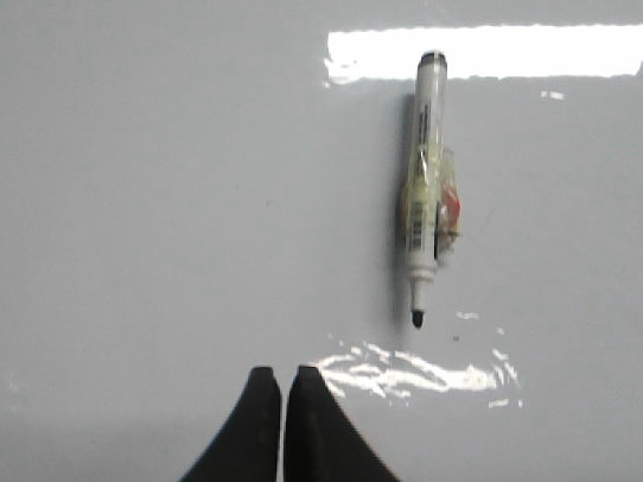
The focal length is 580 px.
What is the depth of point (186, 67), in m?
0.32
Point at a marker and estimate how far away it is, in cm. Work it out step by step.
Pixel: (424, 170)
Edges: (417, 327), (430, 53)
Span in the image = sqrt((430 - 417)^2 + (327 - 53)^2) = 274 px
Actual span: about 13.8 cm
Depth = focal length * actual span / span in the image = 580 * 13.8 / 274 = 29.2 cm
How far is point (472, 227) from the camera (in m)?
0.30
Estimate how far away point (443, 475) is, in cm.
26.5
